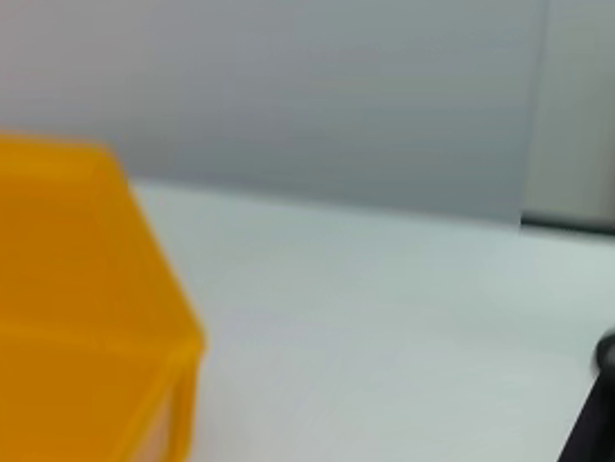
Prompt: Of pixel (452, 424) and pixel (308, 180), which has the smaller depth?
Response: pixel (452, 424)

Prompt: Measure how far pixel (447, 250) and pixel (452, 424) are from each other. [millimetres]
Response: 189

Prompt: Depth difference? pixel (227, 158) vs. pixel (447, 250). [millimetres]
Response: 134

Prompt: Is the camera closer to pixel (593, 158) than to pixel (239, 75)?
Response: no

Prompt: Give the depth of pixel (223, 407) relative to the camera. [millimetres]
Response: 525

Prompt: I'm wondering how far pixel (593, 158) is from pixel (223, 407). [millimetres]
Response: 2335

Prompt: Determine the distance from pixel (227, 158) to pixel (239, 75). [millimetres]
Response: 53

